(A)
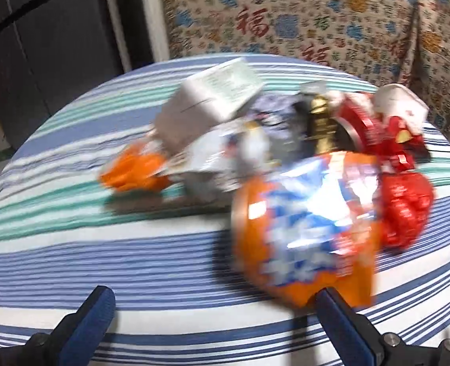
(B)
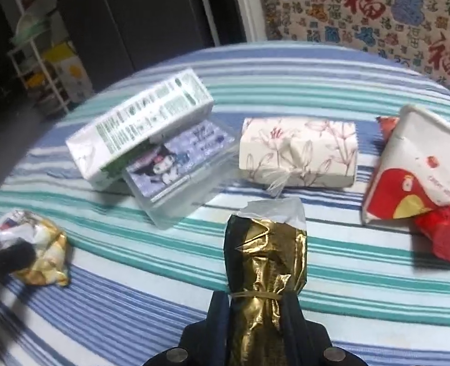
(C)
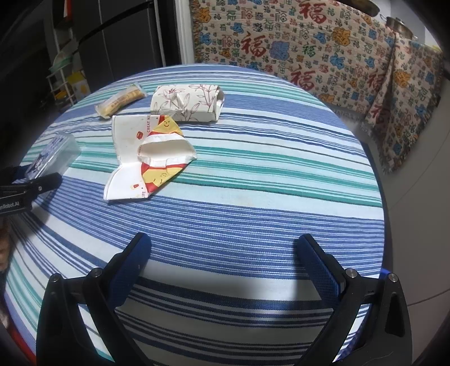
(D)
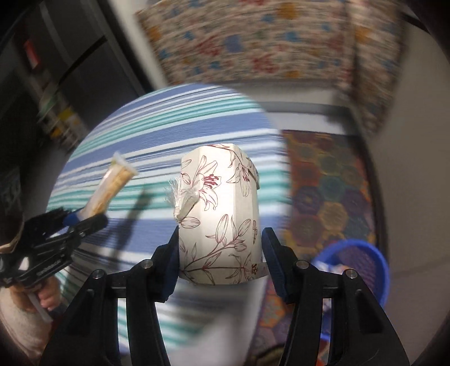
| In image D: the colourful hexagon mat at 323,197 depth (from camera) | 25.1 inches |
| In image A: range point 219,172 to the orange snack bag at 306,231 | 2.3 inches |
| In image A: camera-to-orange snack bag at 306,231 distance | 4.2 inches |
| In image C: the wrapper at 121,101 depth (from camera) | 8.9 inches |
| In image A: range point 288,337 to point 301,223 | 2.6 inches |
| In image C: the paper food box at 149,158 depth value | 5.7 inches |
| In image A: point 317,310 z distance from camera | 4.1 inches |
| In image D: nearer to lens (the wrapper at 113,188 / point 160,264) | point 160,264 |
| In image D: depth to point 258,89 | 32.1 inches |
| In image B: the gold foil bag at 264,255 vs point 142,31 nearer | the gold foil bag at 264,255 |
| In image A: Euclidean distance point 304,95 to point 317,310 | 6.0 inches |
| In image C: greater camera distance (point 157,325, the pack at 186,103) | the pack at 186,103 |
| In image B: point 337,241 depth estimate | 6.7 inches |
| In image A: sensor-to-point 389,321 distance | 4.4 inches |
